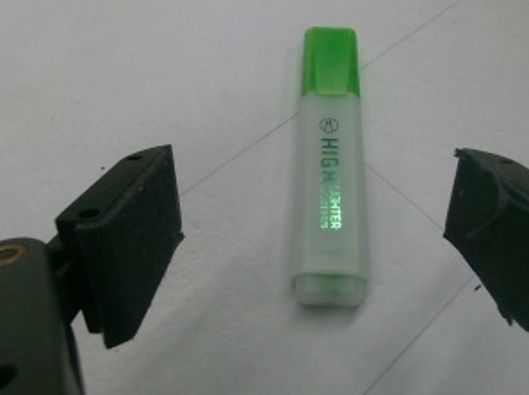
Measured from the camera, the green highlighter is 13.4 cm away.
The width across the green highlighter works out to 2.4 cm.
